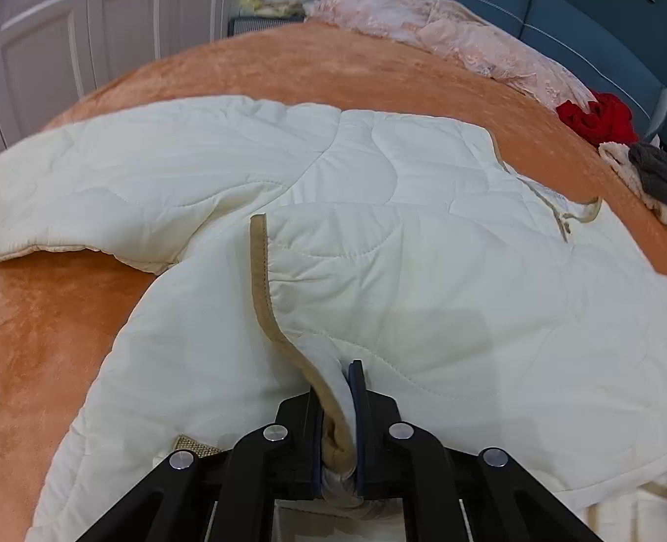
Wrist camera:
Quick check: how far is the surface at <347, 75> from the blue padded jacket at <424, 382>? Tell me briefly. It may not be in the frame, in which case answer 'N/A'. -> N/A
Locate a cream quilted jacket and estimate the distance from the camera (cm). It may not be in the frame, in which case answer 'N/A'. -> <436, 244>, 14.5 centimeters
